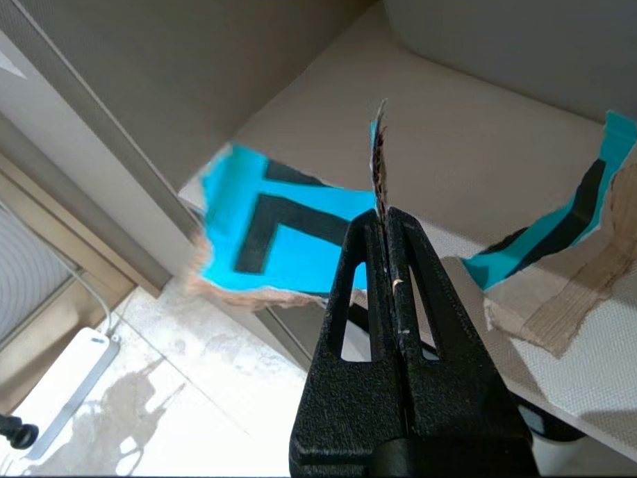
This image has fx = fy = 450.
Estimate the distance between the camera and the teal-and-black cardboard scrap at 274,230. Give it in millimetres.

191

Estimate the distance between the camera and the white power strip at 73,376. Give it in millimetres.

872

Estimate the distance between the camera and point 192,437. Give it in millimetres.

738

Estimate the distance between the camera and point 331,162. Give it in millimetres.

338

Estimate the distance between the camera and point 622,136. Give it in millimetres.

208

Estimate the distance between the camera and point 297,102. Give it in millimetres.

398

